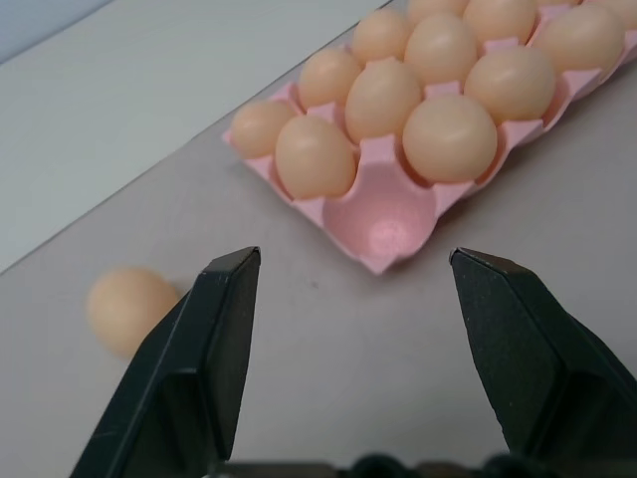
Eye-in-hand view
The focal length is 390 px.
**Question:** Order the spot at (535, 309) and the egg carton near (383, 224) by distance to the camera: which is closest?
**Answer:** The spot at (535, 309), it seems.

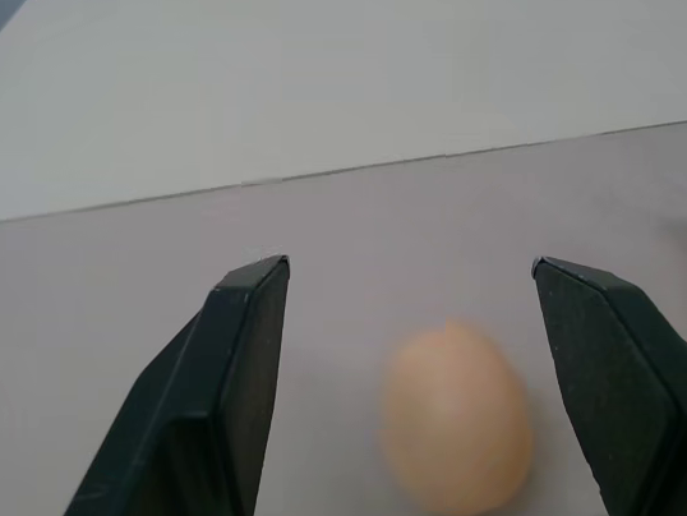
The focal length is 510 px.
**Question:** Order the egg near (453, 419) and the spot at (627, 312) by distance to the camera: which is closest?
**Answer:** The spot at (627, 312), it seems.

